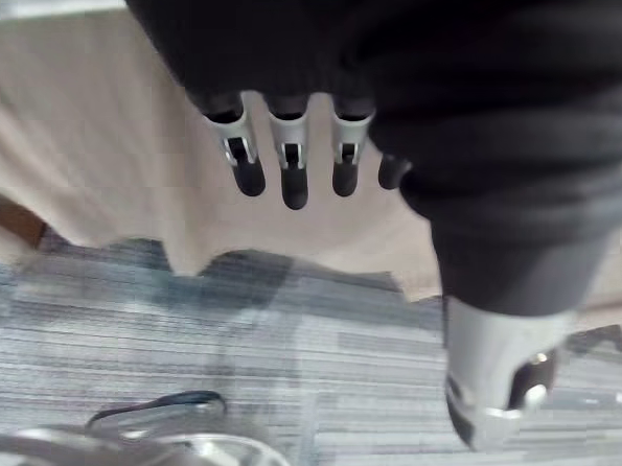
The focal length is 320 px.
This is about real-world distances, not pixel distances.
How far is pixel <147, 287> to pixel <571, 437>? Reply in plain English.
They're about 40.9 inches apart.

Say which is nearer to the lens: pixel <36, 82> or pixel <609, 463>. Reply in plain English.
I'd say pixel <36, 82>.

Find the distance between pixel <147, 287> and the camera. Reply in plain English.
It's about 20.5 inches away.

